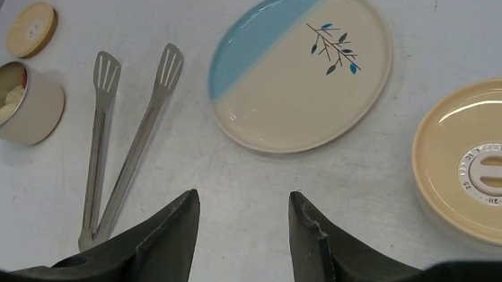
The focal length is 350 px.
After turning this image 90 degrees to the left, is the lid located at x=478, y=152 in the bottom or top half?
top

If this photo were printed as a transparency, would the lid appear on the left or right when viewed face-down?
left

